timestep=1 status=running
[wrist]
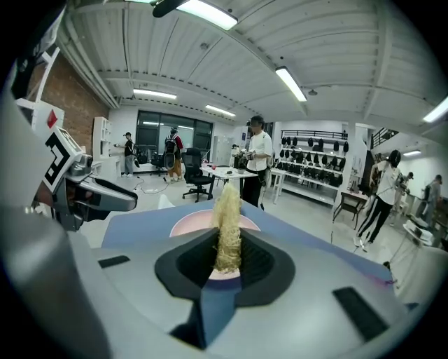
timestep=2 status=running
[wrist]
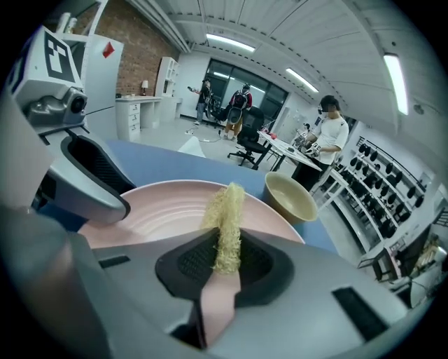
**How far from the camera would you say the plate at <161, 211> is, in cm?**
11 cm

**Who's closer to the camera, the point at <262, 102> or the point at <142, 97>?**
The point at <142, 97>

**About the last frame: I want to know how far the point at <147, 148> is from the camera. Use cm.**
21 cm

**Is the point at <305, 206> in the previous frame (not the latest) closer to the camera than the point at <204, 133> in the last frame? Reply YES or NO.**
YES

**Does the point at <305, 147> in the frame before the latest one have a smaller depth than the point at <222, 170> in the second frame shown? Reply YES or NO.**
NO

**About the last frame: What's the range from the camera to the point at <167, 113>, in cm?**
262 cm

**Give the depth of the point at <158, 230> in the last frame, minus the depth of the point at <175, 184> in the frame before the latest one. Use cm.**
-277 cm

